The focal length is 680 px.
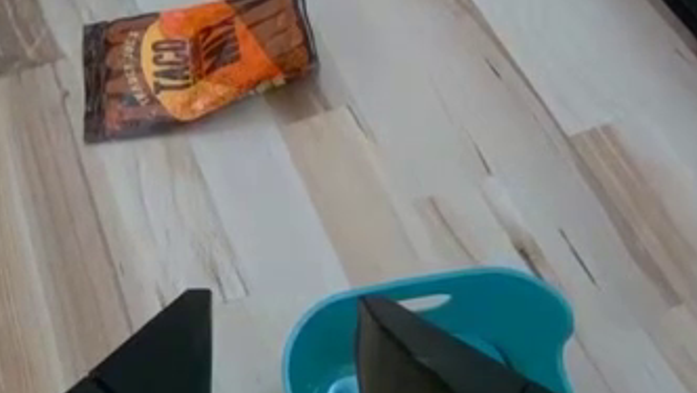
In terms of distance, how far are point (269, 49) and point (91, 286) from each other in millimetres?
143

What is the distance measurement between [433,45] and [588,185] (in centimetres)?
10.7

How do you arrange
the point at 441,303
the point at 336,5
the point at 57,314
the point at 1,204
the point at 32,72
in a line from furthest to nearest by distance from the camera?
the point at 336,5 > the point at 32,72 > the point at 1,204 > the point at 57,314 > the point at 441,303

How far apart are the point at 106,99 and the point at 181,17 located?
64 millimetres

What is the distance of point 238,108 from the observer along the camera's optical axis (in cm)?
34.9

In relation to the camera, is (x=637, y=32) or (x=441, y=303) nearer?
(x=441, y=303)

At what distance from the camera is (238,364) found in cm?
28.8

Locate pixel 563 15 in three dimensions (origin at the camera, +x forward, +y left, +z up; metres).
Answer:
(0.400, -0.114, 0.098)

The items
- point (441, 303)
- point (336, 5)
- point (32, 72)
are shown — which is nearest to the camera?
point (441, 303)

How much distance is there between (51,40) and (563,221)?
280mm

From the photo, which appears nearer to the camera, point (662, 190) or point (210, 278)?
point (210, 278)

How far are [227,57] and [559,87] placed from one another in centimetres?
17.1

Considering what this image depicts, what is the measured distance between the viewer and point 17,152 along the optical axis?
1.058 ft

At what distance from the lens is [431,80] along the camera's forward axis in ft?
1.214

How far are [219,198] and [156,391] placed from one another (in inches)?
10.22

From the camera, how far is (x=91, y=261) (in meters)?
0.301

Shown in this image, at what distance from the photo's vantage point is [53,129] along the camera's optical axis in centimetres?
33.1

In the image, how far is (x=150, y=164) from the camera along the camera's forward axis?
32.8cm

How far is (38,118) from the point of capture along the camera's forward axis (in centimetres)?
33.3

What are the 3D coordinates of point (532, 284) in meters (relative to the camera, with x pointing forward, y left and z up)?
(0.255, -0.062, -0.031)

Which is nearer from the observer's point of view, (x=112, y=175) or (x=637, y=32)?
(x=112, y=175)

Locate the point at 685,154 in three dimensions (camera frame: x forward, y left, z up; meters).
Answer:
(0.364, -0.159, 0.020)

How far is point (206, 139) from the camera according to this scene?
1.109 ft
